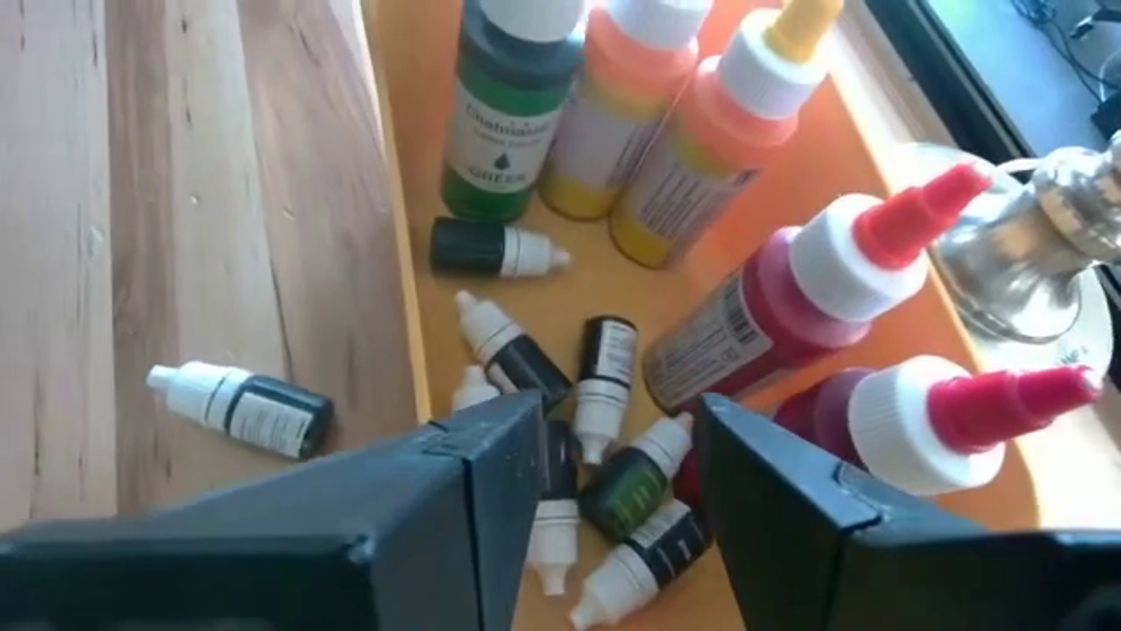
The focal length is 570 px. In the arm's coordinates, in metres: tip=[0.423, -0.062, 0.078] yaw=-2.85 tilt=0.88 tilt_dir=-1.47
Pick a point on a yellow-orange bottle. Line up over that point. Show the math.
Yellow-orange bottle: at (733, 120)
Spot straight below the gripper: (557, 487)
Error right in the image ≈ 0.037 m
Error up in the image ≈ 0.092 m
Image right, in the arm's axes = (cos(yaw), sin(yaw)) = (cos(-2.85), sin(-2.85)) = (-0.958, -0.287)
Image up, in the arm's axes = (-sin(yaw), cos(yaw)) = (0.287, -0.958)
Move = error right * image right + error up * image up = 0.037 * (-0.958, -0.287) + 0.092 * (0.287, -0.958) = (-0.009, -0.099) m
Goal = tip + move = (0.423, -0.062) + (-0.009, -0.099) = (0.414, -0.161) m
Distance to move = sqrt((-0.009)^2 + (-0.099)^2) = 0.099 m
Lined up already (within 0.02 m)? 0.099 >= 0.02, so no
